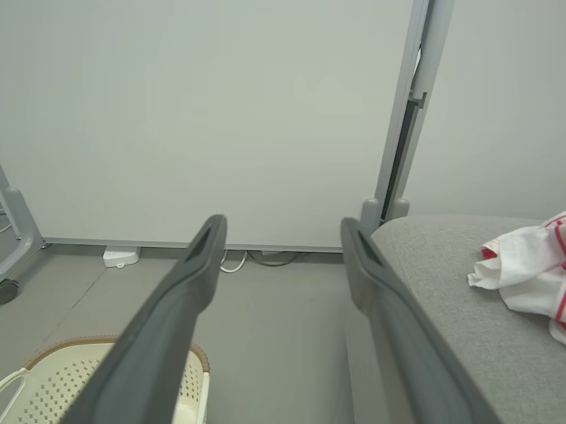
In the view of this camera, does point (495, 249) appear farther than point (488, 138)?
No

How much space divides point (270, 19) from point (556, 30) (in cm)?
55.3

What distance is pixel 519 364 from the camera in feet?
0.767

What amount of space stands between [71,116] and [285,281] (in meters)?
0.657

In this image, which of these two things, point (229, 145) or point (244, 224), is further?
point (244, 224)

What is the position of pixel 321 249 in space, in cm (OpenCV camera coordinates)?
(10.9, 10.8, 82.0)

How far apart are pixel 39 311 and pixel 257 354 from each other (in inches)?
21.87

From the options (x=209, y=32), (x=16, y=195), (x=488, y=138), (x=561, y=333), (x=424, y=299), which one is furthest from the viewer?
(x=16, y=195)

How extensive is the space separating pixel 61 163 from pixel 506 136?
3.458 feet

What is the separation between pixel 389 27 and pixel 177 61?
421 millimetres

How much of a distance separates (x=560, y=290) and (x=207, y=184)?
66.0cm

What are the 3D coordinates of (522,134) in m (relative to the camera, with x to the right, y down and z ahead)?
(0.542, -0.175, 0.627)

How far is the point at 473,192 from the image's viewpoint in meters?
0.711

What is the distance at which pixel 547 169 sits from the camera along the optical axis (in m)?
0.667

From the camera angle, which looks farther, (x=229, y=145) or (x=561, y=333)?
(x=229, y=145)

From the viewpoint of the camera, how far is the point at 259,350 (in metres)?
0.627

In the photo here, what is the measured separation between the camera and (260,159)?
681 millimetres

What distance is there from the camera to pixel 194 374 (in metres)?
0.470

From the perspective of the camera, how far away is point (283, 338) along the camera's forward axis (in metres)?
0.654

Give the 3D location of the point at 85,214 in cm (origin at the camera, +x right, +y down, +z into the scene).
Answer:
(-53.6, 0.7, 77.4)

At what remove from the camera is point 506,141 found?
63.8 centimetres

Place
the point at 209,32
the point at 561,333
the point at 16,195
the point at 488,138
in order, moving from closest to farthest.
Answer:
the point at 561,333, the point at 209,32, the point at 488,138, the point at 16,195

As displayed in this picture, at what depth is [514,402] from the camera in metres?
0.212
